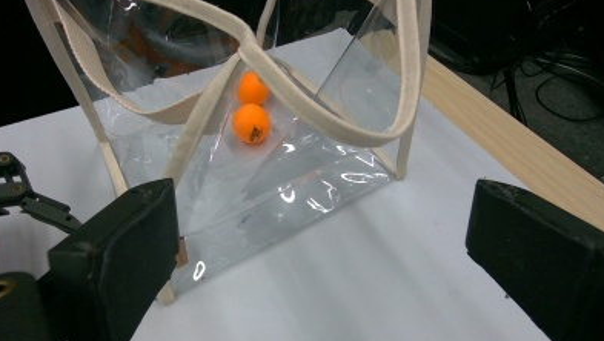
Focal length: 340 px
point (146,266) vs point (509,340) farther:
point (509,340)
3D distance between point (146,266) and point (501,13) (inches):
64
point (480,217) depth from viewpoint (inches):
3
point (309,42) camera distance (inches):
19
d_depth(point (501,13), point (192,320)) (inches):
42
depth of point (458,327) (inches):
10
